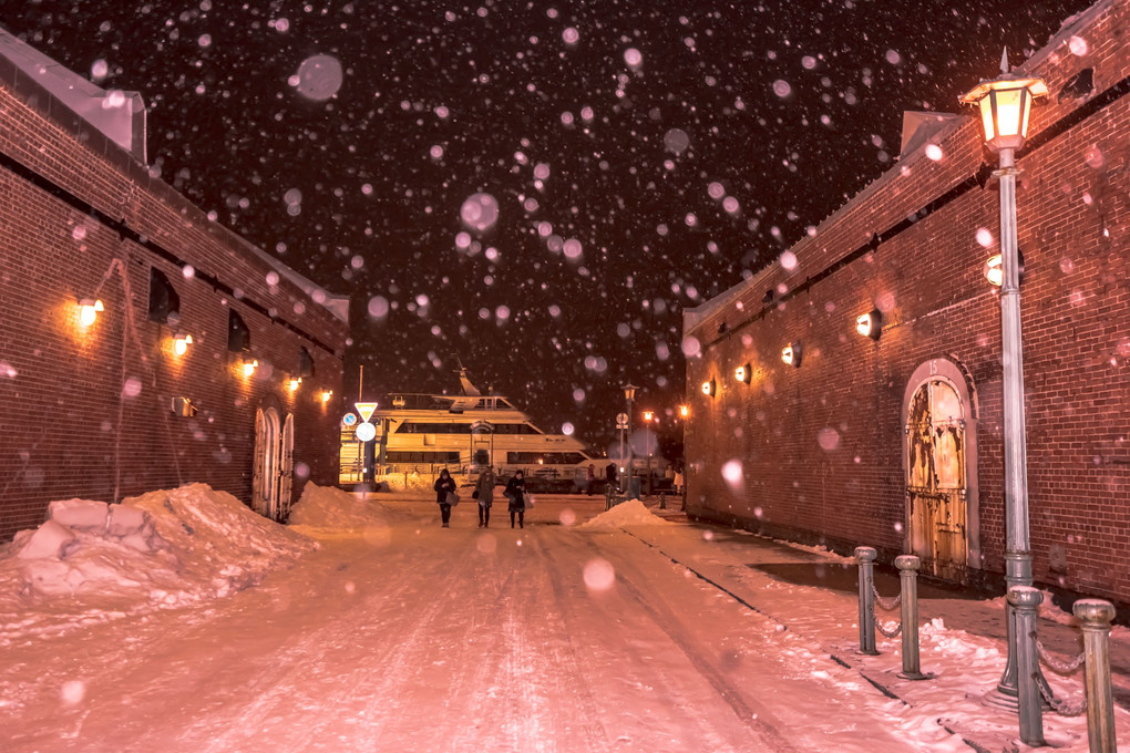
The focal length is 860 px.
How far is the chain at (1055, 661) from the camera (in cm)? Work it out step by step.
Edge pixels: (1031, 635), (1085, 656)
True size ~ 35.7 cm
Apparent size = sqrt((1085 - 1031)**2 + (656 - 635)**2) = 58 px
Distance from the camera = focal length * true size / apparent size = 860 * 35.7 / 58 = 529.3 cm
